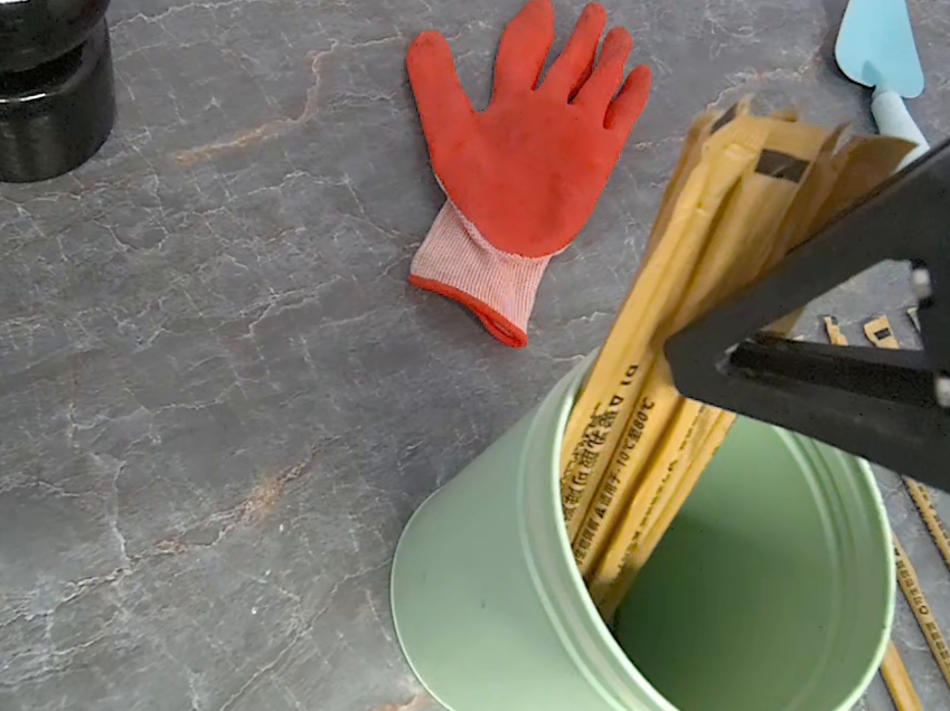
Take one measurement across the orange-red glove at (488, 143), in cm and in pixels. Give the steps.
True span ≈ 11.2 cm
Edges: (416, 108), (600, 198)
Apparent span = √((600 − 416)² + (198 − 108)²) = 205 px
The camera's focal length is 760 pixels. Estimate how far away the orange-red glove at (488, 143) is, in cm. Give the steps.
Depth = focal length × true span / apparent span = 760 × 11.2 / 205 = 41.5 cm
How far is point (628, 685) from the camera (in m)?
0.178
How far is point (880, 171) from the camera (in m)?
0.166
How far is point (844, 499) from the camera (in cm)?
22.1
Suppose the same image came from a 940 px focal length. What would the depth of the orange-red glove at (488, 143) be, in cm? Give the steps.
Depth = focal length × true span / apparent span = 940 × 11.2 / 205 = 51.4 cm
